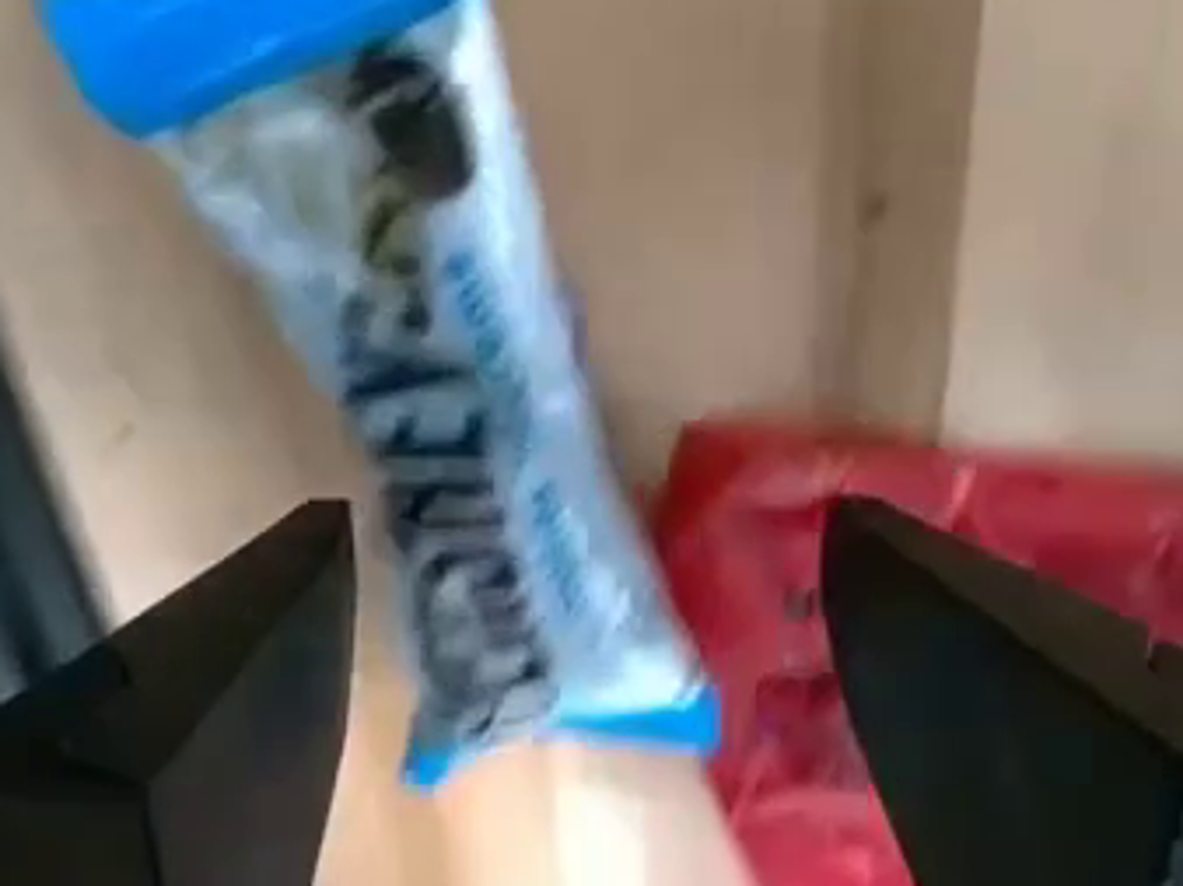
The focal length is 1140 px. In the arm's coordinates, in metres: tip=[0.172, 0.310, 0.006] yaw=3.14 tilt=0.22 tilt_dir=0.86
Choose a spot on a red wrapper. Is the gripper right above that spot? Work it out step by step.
Red wrapper: at (1142, 548)
Spot straight below the gripper: (609, 543)
Gap right in the image ≈ 0.053 m
Gap up in the image ≈ -0.003 m
Image right, in the arm's axes = (cos(yaw), sin(yaw)) = (cos(3.14), sin(3.14)) = (-1.000, 0.002)
Image up, in the arm's axes = (-sin(yaw), cos(yaw)) = (-0.002, -1.000)
Move = gap right × image right + gap up × image up = 0.053 × (-1.000, 0.002) + (-0.003) × (-0.002, -1.000) = (-0.053, 0.003) m
New position = tip + move = (0.172, 0.310) + (-0.053, 0.003) = (0.119, 0.313) m
Length of the move = √((-0.053)² + 0.003²) = 0.053 m
Lined up (within 0.02 m)? 0.053 ≥ 0.02, so no
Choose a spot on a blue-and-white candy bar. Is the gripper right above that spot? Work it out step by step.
Blue-and-white candy bar: at (411, 386)
Spot straight below the gripper: (609, 543)
Gap right in the image ≈ -0.018 m
Gap up in the image ≈ 0.019 m
Image right, in the arm's axes = (cos(yaw), sin(yaw)) = (cos(3.14), sin(3.14)) = (-1.000, 0.002)
Image up, in the arm's axes = (-sin(yaw), cos(yaw)) = (-0.002, -1.000)
Move = gap right × image right + gap up × image up = -0.018 × (-1.000, 0.002) + 0.019 × (-0.002, -1.000) = (0.018, -0.019) m
New position = tip + move = (0.172, 0.310) + (0.018, -0.019) = (0.190, 0.291) m
Length of the move = √(0.018² + (-0.019)²) = 0.026 m
Lined up (within 0.02 m)? 0.026 ≥ 0.02, so no
